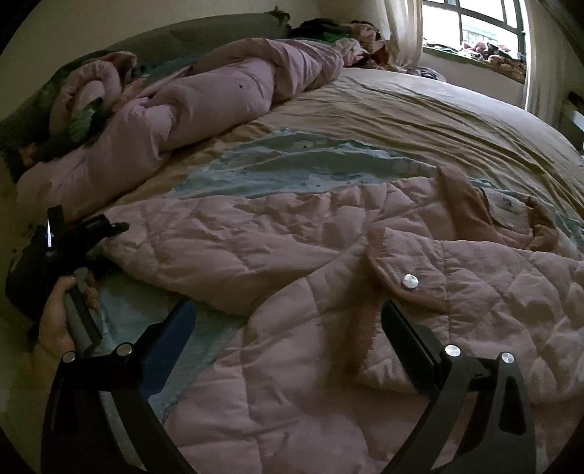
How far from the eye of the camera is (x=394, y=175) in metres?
0.350

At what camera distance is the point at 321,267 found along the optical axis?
216 mm

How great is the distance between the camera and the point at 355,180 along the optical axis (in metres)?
0.356

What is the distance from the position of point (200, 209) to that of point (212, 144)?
35.1cm

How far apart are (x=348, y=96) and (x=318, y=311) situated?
813mm

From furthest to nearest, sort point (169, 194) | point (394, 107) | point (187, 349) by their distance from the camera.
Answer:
1. point (394, 107)
2. point (169, 194)
3. point (187, 349)

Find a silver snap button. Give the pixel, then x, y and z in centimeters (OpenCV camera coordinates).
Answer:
(409, 281), at (9.4, 3.5, 16.3)

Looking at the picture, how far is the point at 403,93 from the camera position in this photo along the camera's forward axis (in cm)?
71.0

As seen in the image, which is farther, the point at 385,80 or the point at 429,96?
the point at 385,80

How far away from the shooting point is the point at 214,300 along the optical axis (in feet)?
0.703

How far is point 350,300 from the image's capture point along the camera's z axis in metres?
0.189

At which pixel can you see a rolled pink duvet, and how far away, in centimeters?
[215,90], 50.8 centimeters

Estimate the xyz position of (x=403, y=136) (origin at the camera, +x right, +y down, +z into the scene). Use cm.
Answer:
(25.3, -22.7, 43.9)

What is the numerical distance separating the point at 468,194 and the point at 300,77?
0.747m

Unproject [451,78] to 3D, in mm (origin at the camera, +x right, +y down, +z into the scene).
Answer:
(1660, -1646, 1497)

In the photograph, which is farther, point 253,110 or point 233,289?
point 253,110

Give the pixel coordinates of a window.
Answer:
(473,19)

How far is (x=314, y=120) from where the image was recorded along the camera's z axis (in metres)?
0.566

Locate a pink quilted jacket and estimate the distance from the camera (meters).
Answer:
[327, 291], 0.197 meters

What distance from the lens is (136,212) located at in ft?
1.137

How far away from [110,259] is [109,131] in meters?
0.374
